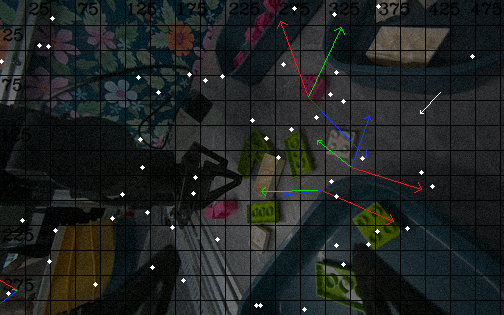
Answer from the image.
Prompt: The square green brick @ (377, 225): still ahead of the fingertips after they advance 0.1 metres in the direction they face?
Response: no

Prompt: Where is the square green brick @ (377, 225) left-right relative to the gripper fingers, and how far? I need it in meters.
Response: right 0.113 metres

